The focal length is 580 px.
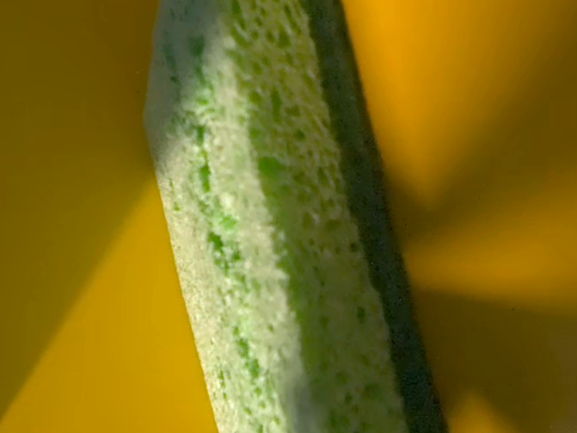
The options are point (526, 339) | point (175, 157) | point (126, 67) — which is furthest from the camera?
point (126, 67)

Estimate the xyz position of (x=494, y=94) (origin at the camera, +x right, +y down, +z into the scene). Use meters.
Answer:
(0.025, -0.014, 0.068)

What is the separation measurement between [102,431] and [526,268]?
17.5 centimetres

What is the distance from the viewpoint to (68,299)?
20.8 cm

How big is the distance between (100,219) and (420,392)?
149 mm

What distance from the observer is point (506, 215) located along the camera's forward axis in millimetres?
72

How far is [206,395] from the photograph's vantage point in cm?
21.5

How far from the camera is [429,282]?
0.09 m

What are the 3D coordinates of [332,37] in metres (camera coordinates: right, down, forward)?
(0.008, -0.028, 0.098)

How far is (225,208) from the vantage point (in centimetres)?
11.7

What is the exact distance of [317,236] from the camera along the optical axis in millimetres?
93

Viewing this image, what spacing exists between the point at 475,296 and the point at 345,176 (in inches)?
1.11

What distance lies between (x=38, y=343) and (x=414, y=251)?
0.15 metres

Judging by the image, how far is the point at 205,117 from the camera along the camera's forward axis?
0.12m

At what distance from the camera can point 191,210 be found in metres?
0.16

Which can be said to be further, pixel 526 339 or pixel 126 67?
pixel 126 67

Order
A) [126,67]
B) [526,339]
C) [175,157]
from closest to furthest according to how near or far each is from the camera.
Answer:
[526,339] < [175,157] < [126,67]

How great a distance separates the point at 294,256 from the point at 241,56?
3.1 cm

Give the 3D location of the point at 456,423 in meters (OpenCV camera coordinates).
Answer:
(0.029, 0.033, 0.096)

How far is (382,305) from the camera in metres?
0.10

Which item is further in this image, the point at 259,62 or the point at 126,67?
the point at 126,67

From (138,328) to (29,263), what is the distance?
0.137 feet
